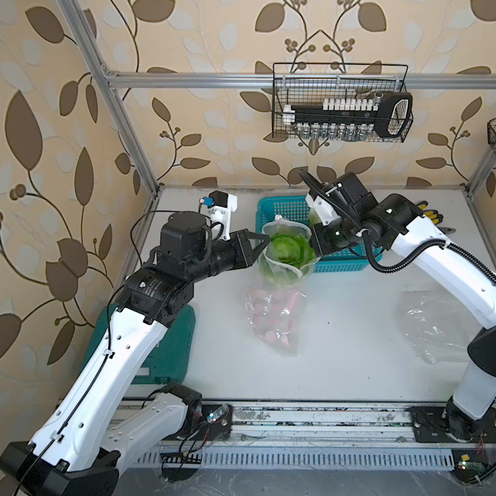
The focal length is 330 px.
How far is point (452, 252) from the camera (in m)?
0.490
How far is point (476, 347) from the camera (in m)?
0.485
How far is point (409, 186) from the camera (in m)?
1.266
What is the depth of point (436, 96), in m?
0.986
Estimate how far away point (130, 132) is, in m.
1.065
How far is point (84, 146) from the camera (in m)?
0.884
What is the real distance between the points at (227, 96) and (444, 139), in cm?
70.8
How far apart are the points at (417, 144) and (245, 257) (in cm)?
80.4
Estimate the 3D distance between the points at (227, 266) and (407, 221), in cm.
30.9
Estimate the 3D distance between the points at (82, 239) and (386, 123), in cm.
85.1
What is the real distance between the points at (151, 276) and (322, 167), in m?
0.823
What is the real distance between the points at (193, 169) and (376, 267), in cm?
89.9
